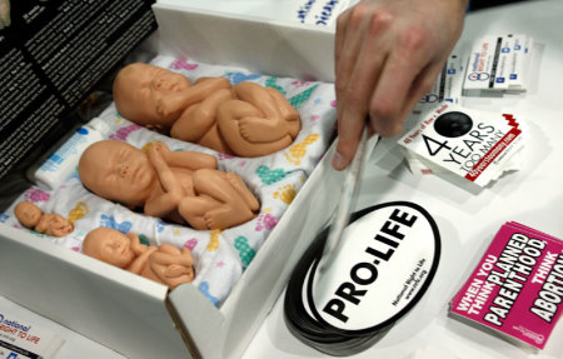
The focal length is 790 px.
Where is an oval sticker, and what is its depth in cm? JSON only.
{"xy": [375, 269], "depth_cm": 64.2}
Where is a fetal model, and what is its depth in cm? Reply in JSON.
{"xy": [208, 110], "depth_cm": 74.7}
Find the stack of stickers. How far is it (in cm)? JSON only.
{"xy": [464, 143], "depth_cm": 70.3}
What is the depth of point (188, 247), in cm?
67.8
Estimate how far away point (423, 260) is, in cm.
64.4
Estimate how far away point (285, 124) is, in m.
0.72
